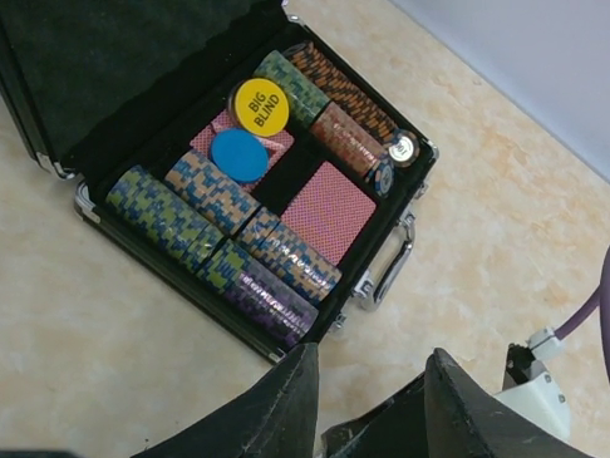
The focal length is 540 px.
> Operator question: is the blue disc to the gripper's left in this view? (yes/no)
Yes
> How much more must the gripper move forward for its fingers to be level with the blue disc?
306mm
